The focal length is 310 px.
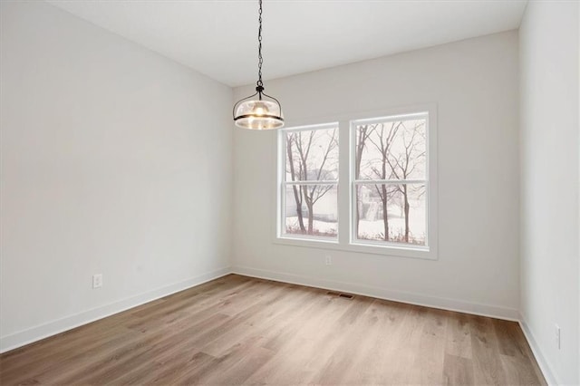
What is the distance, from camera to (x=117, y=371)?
2.19 m

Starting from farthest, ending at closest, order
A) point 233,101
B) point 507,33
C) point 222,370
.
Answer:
point 233,101, point 507,33, point 222,370

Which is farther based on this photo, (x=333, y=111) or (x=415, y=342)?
(x=333, y=111)

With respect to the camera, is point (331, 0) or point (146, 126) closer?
point (331, 0)

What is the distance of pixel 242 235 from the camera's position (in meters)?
4.82

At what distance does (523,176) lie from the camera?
9.57ft

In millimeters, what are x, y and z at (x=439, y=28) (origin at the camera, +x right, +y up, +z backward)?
(1498, 1653, -3131)

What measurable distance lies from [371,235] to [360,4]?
2.54 m

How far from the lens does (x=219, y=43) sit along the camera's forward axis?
3506 mm

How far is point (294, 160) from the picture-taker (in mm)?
4574

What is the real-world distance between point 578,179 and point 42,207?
3.79 m

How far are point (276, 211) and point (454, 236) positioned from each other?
7.52 feet

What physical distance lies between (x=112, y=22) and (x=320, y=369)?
3.62 m

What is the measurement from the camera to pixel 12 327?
250 centimetres

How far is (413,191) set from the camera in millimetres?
3697

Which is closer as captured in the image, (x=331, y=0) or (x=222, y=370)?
(x=222, y=370)

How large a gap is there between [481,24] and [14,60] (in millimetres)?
4179

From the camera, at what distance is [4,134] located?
8.08 ft

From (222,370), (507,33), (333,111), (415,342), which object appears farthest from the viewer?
(333,111)

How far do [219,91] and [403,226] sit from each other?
3227mm

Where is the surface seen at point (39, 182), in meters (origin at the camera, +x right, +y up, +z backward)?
(-2.15, 0.09, -2.67)

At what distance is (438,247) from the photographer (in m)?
3.43

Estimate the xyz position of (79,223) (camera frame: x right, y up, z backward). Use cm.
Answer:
(-200, -29, -296)
